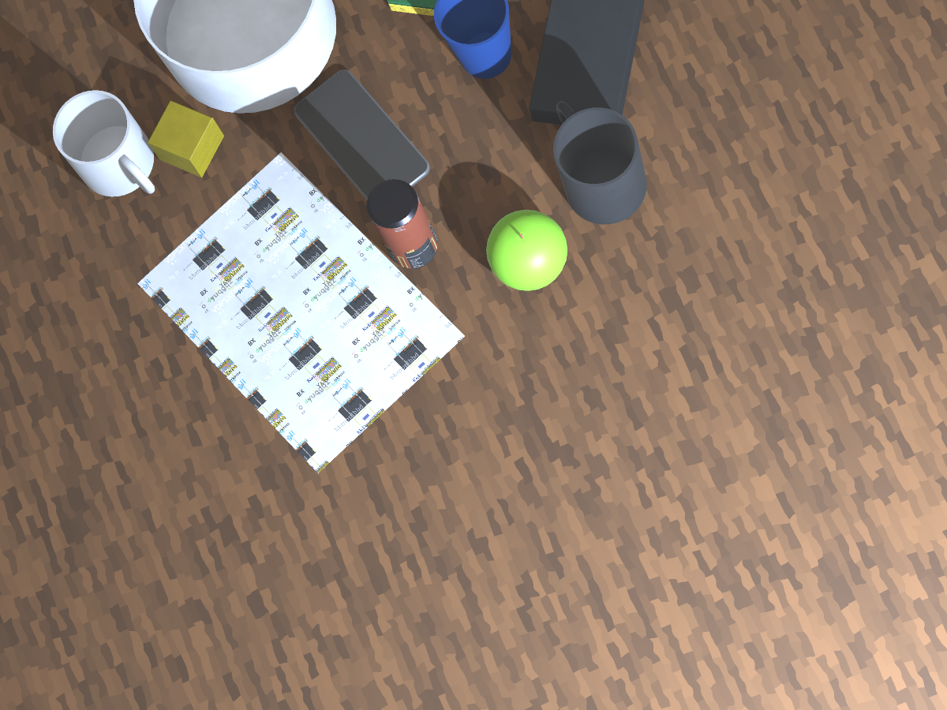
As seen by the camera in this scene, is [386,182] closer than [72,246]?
Yes

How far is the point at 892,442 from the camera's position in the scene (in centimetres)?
256.0

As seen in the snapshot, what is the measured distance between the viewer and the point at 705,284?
2.637 meters

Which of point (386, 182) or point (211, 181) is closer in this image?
point (386, 182)

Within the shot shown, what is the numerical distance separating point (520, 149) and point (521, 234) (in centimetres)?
15.6

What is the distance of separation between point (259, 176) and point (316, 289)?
0.148 metres

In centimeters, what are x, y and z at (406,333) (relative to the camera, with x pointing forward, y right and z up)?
(266.9, -7.0, 2.3)

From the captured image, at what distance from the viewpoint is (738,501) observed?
8.414 feet

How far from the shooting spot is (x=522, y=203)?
269.3cm

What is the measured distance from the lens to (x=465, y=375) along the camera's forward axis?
8.680 ft

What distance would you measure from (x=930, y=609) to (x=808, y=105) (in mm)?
551

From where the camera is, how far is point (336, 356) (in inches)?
105.21

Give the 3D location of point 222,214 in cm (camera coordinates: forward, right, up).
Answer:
(273.9, -27.0, 15.1)

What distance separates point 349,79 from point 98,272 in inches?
13.48

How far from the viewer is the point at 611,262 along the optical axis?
2.659 metres

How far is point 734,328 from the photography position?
8.591ft
